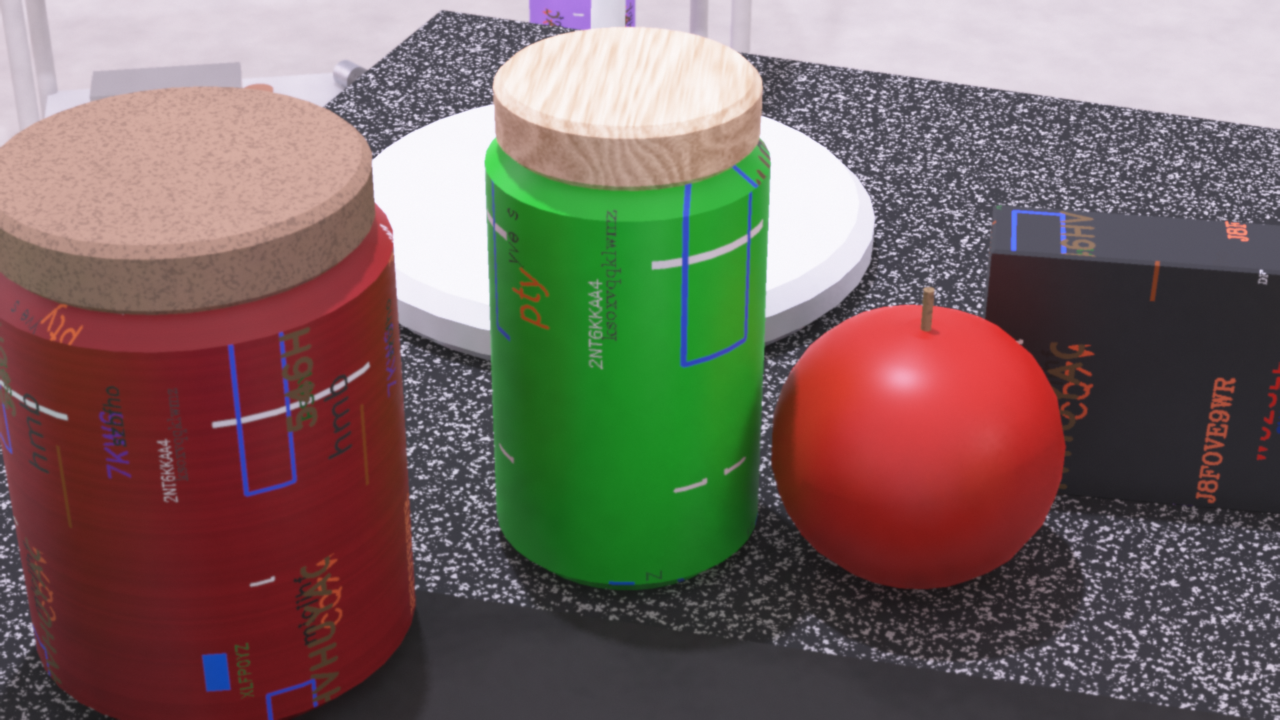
Input: What distance is the jar at pixel (203, 403) from the camera at?
a: 41 centimetres
b: 88 centimetres
c: 60 centimetres
d: 129 centimetres
Output: a: 41 centimetres
Input: Judging by depth only, is the surface at (788, 215) nearer to the viewer than the surface at (1235, 124)?
a: No
b: Yes
Output: b: Yes
Input: Give me the depth of the surface at (877, 13).
a: 2589 centimetres
b: 249 centimetres
c: 1186 centimetres
d: 543 centimetres
Output: b: 249 centimetres
